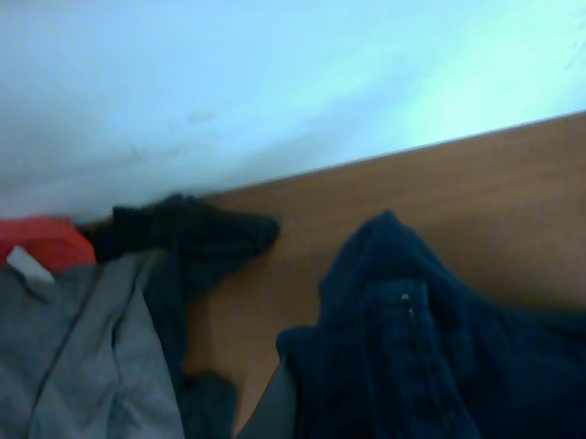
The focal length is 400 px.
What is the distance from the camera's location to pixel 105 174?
61.9 cm

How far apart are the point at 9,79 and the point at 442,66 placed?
533 millimetres

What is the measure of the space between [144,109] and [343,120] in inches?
10.91

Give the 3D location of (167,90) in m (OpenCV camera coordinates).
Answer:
(-0.156, -0.162, 0.507)

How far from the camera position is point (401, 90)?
56.2cm

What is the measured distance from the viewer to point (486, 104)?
0.607 meters

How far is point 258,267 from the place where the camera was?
0.611 m

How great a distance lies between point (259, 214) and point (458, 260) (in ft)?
1.046

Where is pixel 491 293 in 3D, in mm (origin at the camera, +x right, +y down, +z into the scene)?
(276, 103, 532)

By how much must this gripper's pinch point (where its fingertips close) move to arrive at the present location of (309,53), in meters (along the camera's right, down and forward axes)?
(0.016, -0.240, 0.395)

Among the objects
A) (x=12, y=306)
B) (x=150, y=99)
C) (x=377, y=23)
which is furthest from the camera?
(x=12, y=306)

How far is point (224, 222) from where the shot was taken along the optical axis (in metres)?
0.635

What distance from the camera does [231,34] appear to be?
0.456 meters

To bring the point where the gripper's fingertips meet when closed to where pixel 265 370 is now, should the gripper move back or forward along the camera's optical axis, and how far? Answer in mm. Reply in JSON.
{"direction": "forward", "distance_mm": 437}

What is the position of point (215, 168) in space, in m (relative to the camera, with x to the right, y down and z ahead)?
(-0.123, -0.081, 0.643)

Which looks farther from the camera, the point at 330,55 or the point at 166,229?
the point at 166,229

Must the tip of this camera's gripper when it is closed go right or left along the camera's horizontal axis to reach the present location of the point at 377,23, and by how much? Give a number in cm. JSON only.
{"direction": "right", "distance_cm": 9.7}

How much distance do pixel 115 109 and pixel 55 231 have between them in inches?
9.70

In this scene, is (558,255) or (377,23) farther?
(558,255)

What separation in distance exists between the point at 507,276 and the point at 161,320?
0.476 m

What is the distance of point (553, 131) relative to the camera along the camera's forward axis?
2.122 feet

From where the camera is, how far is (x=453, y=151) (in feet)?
2.163

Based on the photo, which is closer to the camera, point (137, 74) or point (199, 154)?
point (137, 74)

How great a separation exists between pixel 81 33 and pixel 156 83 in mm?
92

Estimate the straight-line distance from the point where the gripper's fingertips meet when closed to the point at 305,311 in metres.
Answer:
0.479

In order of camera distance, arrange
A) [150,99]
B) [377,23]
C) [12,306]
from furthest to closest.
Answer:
1. [12,306]
2. [150,99]
3. [377,23]

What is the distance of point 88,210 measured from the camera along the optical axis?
26.88 inches
